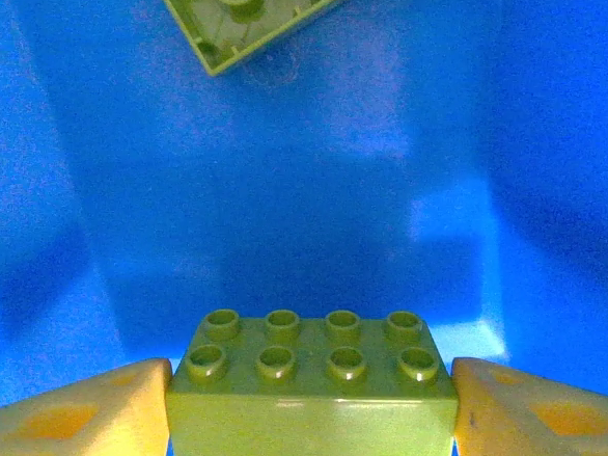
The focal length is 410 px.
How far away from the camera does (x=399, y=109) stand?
118 millimetres

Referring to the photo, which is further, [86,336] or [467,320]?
[467,320]

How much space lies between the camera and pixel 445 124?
120 mm

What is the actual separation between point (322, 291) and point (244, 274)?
2.7cm

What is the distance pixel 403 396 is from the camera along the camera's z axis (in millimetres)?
81

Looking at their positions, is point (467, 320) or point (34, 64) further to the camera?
point (467, 320)

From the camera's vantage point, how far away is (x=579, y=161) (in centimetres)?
8.8

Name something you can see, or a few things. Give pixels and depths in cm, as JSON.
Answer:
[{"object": "lime-green brick", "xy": [313, 386], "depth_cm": 8.4}, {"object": "upturned green brick", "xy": [246, 12], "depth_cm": 9.7}, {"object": "blue tray", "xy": [293, 184], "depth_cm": 12.4}]

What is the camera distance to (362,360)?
0.280 ft

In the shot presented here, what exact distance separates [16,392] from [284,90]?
98 mm

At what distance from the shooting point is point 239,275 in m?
0.13

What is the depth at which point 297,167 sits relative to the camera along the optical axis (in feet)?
0.40

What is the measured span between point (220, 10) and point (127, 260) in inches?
3.06

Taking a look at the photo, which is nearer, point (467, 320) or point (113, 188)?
point (113, 188)

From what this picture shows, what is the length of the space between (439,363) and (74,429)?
71 millimetres

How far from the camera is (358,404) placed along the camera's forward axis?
8.1 cm

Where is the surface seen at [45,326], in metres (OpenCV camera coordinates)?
(-0.065, 0.025, 0.102)

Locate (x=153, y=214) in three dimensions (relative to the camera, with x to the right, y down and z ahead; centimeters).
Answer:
(-4.6, -0.4, 12.4)
